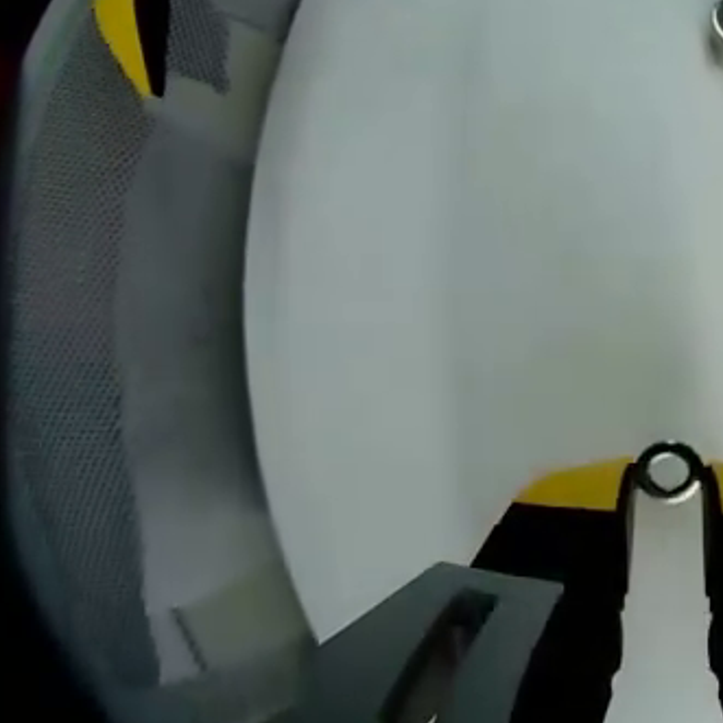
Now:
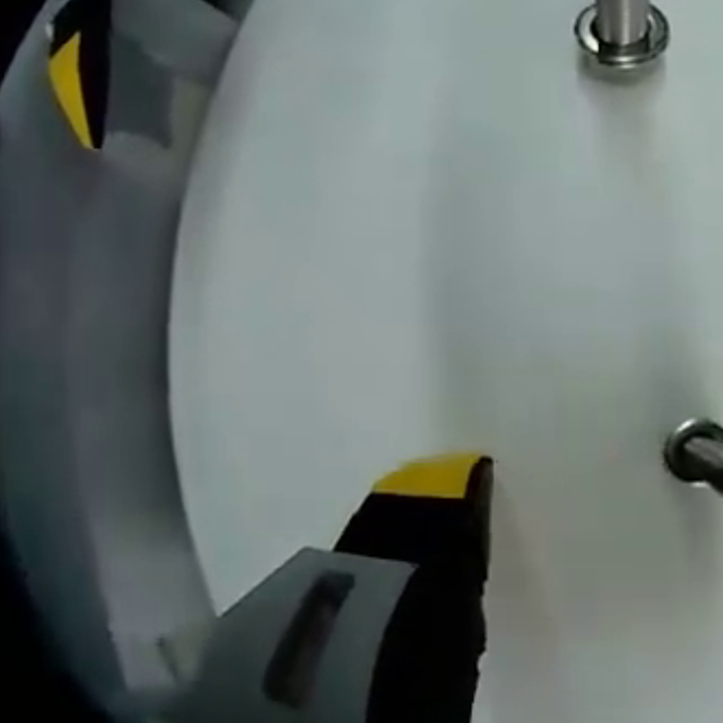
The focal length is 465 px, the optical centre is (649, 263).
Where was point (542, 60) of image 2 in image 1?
[669, 40]
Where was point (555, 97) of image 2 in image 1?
[685, 79]
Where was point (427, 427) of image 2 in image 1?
[567, 386]
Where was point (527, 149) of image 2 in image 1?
[662, 128]
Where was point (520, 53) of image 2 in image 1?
[646, 31]
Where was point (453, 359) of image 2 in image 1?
[596, 322]
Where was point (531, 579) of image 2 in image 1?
[658, 523]
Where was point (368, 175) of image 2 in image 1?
[494, 139]
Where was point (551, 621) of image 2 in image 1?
[671, 561]
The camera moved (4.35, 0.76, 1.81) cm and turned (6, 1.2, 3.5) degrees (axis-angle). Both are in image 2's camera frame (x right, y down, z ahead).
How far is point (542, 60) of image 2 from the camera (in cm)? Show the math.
In image 1: (669, 40)
Lens distortion: too large to triangulate
Depth by eye ≈ 17.5 cm
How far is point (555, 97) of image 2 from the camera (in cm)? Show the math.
In image 1: (685, 79)
Lens distortion: too large to triangulate
Depth by eye ≈ 17.0 cm
